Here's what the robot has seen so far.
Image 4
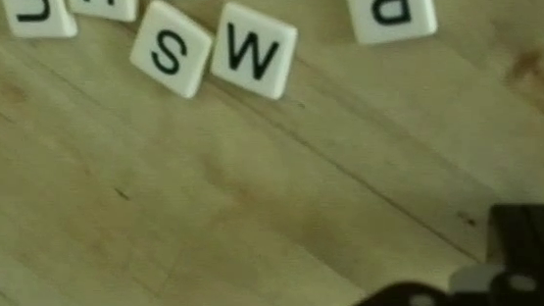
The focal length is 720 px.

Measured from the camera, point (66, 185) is 22.6 cm away.
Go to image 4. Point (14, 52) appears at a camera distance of 21.5 cm.
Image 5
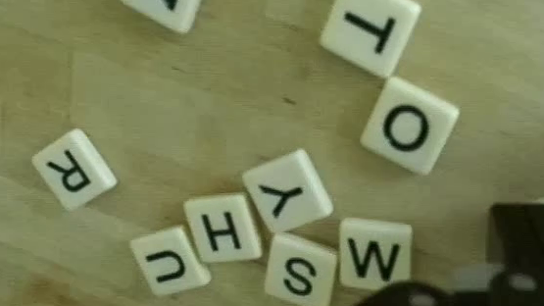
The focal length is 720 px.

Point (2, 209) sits 23.4 cm from the camera.
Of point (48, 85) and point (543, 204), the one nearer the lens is point (543, 204).
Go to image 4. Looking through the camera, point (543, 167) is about 16.1 cm away.
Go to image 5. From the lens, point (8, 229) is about 23.6 cm away.
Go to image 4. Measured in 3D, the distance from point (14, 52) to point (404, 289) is 14.3 cm.
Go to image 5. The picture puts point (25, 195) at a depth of 22.9 cm.
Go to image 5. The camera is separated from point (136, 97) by 20.1 cm.
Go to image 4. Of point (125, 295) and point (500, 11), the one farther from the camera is point (125, 295).
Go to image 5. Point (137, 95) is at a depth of 20.0 cm.
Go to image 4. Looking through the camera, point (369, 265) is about 19.1 cm away.
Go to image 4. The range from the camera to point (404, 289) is 11.8 cm.
